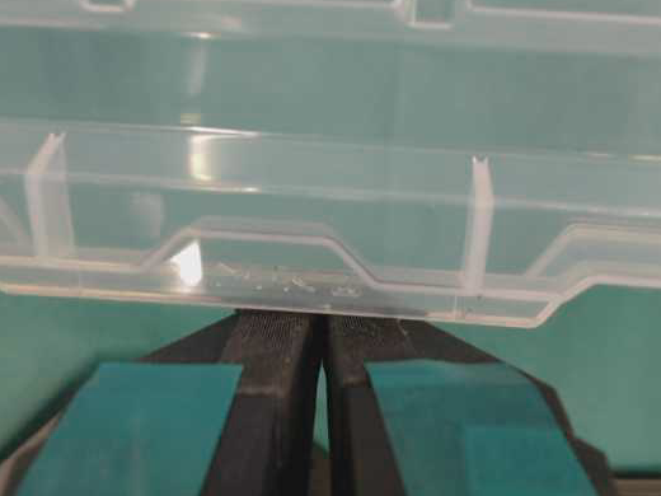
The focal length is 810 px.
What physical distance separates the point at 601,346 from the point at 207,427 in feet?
1.117

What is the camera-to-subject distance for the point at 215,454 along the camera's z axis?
75 millimetres

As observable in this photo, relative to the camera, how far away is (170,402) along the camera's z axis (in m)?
0.084

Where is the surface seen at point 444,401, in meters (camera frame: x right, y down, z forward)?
(0.012, 0.016, 0.086)

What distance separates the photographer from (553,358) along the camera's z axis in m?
0.389

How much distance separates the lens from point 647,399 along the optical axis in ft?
1.319

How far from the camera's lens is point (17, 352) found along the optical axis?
0.375m

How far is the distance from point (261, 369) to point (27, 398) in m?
0.328

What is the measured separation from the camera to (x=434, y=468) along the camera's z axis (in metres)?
0.073

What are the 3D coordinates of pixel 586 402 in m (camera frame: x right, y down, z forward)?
(0.127, 0.077, 0.403)

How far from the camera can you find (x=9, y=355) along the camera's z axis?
1.231 feet

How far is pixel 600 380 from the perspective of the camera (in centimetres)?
39.7

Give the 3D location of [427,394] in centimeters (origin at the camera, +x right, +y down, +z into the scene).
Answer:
(1.0, 1.6, 8.7)

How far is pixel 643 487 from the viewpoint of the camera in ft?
1.345
